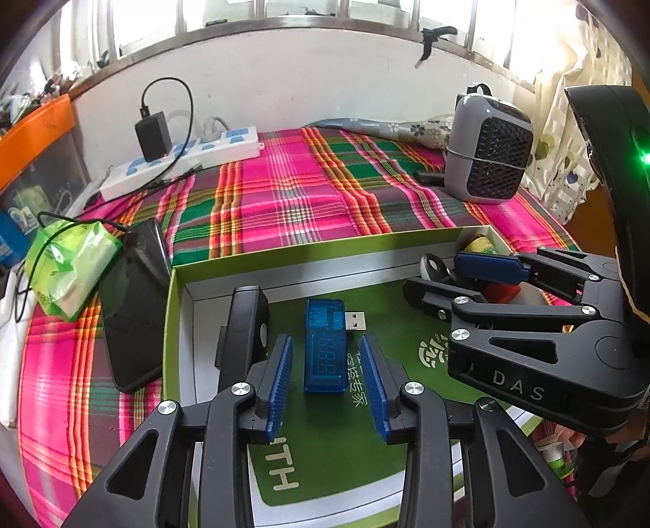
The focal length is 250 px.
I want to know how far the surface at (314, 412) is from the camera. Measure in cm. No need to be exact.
The depth is 12 cm.
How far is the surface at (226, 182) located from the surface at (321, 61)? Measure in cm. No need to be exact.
They're about 28 cm apart.
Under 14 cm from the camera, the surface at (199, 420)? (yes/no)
yes
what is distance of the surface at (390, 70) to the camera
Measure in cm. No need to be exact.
I'd say 33 cm.
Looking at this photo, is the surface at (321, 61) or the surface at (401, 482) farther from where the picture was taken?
The surface at (321, 61) is the more distant one.
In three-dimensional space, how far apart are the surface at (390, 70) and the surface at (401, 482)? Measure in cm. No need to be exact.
Roughly 55 cm.
